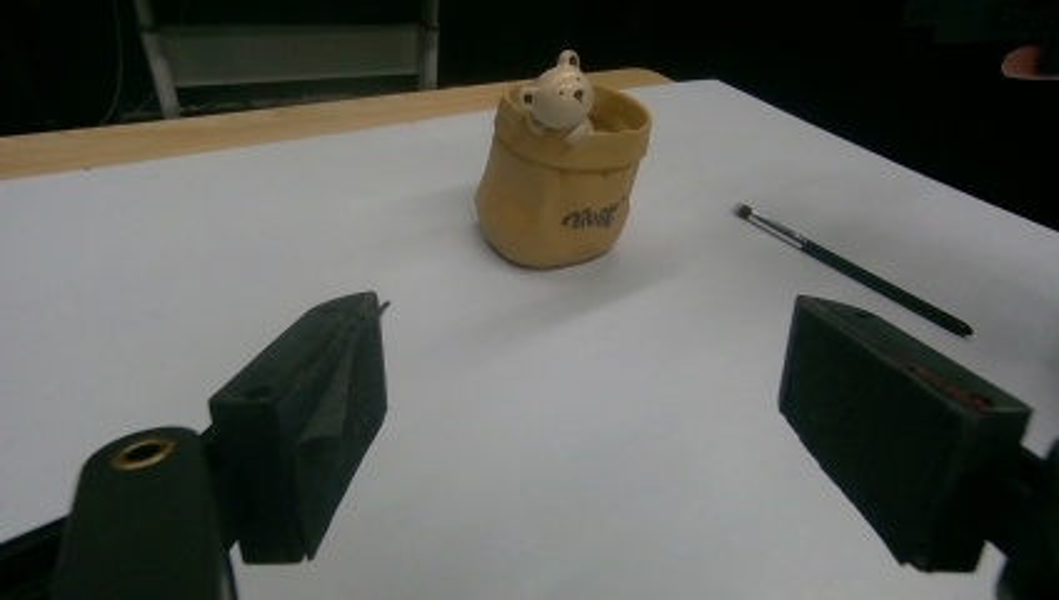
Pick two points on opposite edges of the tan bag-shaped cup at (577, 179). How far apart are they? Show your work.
Physical span ≈ 7.4 cm
Edge pixels: (488, 158), (629, 192)
Span in the image = √((629 - 488)² + (192 - 158)²) = 145 px
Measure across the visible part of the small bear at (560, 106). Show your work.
Physical span ≈ 3.2 cm
Edge pixels: (544, 73), (577, 140)
Span in the image = √((577 - 544)² + (140 - 73)²) = 75 px
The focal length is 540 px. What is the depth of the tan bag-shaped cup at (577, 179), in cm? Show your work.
Depth = focal length · physical span / span in the image = 540 · 7.4 / 145 = 27.6 cm
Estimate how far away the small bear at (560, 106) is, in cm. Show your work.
Depth = focal length · physical span / span in the image = 540 · 3.2 / 75 = 23.0 cm
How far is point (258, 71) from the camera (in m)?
1.493
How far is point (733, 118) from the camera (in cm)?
52.2
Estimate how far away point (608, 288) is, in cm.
29.0
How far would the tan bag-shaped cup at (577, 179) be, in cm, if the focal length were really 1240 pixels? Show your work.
Depth = focal length · physical span / span in the image = 1240 · 7.4 / 145 = 63.3 cm
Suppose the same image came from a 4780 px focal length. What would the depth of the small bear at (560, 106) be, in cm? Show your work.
Depth = focal length · physical span / span in the image = 4780 · 3.2 / 75 = 203.9 cm
